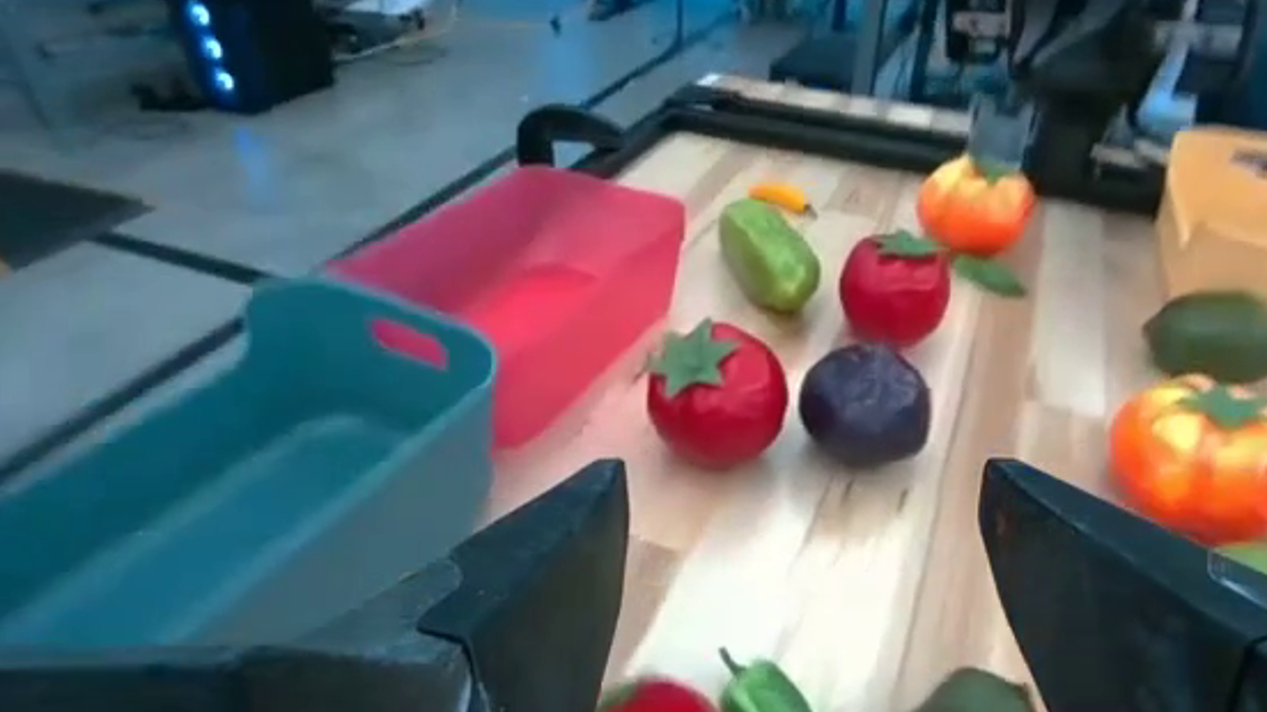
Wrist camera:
compared to the green pepper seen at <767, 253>, the dark green oblong vegetable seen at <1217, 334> is more to the right in this shot.
Along the image's vertical axis, the red tomato seen at <717, 382> is displaced from the green pepper in this direction: down.
Horizontally in the image, the dark green oblong vegetable is, relative to the red tomato seen at <717, 382>, to the right.
